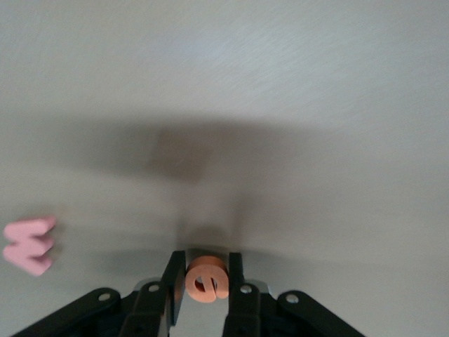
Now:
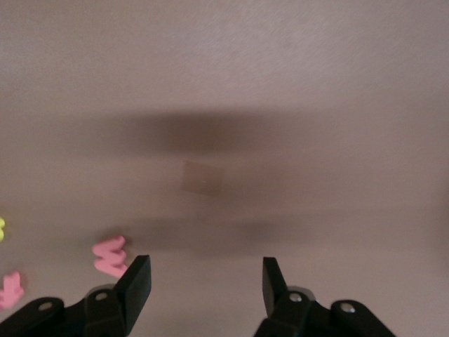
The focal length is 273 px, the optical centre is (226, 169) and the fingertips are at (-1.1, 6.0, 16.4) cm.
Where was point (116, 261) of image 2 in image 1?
[37, 251]
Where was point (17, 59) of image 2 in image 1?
out of view
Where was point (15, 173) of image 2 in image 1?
out of view
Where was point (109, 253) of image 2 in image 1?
[29, 238]
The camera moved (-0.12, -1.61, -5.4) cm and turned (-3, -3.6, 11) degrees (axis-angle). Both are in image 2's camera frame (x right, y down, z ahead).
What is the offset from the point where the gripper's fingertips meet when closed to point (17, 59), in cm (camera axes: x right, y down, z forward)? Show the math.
Match in image 1: out of view, so can't triangulate
Estimated depth ≈ 18.8 cm
Right of the camera ≈ -14.6 cm
Down from the camera ≈ -7.7 cm
Offset = (right, down, depth) − fingertips = (-14.6, -7.7, 18.8) − (-1.1, 6.0, 16.4) = (-13.5, -13.7, 2.4) cm
If I closed now, would that point be between the fingertips? no
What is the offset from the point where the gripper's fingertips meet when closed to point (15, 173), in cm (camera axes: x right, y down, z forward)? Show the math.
Match in image 1: out of view, so can't triangulate
Estimated depth ≈ 21.3 cm
Right of the camera ≈ -16.7 cm
Down from the camera ≈ 0.3 cm
Offset = (right, down, depth) − fingertips = (-16.7, 0.3, 21.3) − (-1.1, 6.0, 16.4) = (-15.6, -5.7, 4.9) cm
If I closed now, would that point be between the fingertips? no
